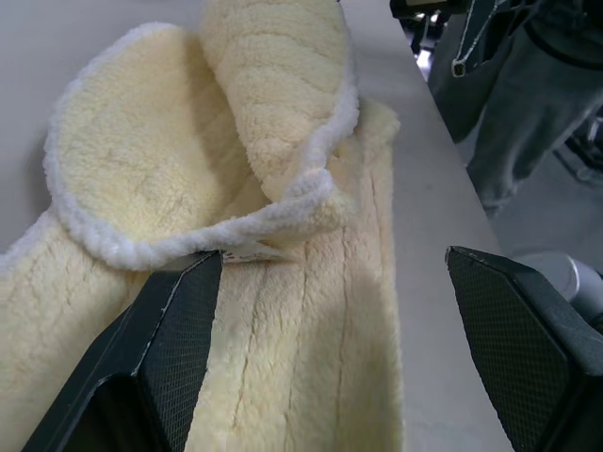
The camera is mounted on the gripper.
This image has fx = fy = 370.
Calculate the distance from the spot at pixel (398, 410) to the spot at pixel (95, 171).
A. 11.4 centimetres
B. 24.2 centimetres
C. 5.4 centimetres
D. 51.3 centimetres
A. 11.4 centimetres
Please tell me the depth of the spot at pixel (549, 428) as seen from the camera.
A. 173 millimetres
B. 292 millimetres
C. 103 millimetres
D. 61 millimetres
D. 61 millimetres
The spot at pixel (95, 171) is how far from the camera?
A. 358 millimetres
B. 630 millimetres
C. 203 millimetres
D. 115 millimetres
D. 115 millimetres
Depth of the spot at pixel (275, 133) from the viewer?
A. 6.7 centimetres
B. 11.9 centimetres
B. 11.9 centimetres
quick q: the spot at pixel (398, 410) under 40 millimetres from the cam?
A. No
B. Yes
A. No
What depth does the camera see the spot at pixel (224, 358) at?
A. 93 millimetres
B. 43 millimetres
A. 93 millimetres
